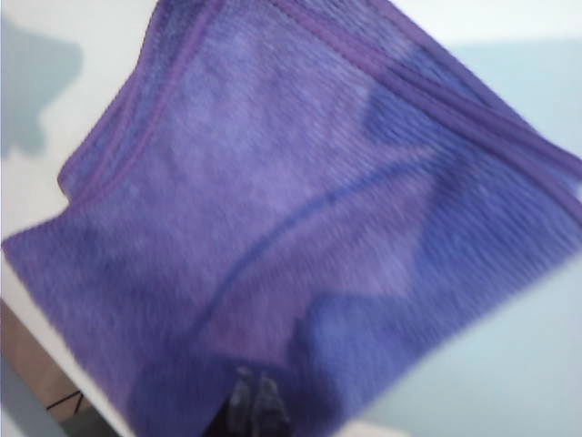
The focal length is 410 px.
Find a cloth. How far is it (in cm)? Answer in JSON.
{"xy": [300, 209], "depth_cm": 14.5}
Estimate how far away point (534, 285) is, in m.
0.128
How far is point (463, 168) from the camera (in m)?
0.124
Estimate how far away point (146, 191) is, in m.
0.167
